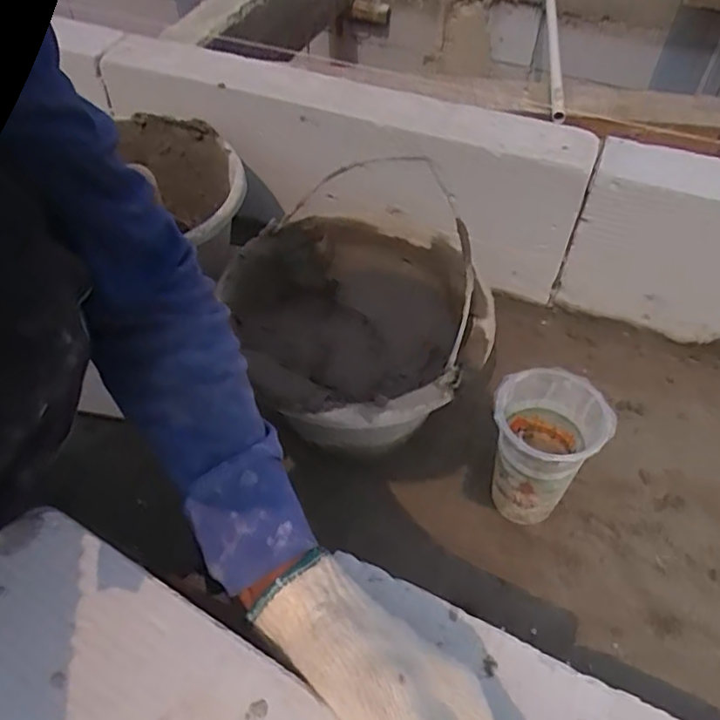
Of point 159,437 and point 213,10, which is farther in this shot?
point 213,10

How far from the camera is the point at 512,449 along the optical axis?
521 millimetres

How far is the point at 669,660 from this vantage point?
0.543 meters

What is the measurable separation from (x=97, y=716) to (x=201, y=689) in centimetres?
5.1

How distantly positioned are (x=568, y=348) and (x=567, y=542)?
0.248 m

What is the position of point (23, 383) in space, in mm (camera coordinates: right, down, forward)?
(-139, 10, 261)

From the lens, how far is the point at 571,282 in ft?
2.390

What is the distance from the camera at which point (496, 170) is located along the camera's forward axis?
2.157 ft

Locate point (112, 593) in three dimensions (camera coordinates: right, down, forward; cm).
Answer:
(-13.4, 12.6, 34.2)

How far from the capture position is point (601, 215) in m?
0.653

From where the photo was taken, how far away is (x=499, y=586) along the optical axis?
1.897ft

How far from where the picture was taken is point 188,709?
30.5 cm

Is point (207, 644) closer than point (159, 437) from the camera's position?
Yes

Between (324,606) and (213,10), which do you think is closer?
(324,606)

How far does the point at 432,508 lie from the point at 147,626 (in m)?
0.348

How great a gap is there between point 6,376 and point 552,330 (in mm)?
634

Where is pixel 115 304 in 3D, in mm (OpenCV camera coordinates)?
(-131, -30, 339)

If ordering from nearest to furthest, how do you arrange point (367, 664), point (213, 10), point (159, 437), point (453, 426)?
point (367, 664) < point (159, 437) < point (453, 426) < point (213, 10)

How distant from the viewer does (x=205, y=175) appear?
28.61 inches

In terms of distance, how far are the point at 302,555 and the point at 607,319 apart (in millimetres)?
533

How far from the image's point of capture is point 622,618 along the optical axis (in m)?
0.562

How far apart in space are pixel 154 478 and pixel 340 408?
0.239m

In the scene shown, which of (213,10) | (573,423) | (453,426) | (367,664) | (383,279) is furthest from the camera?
(213,10)
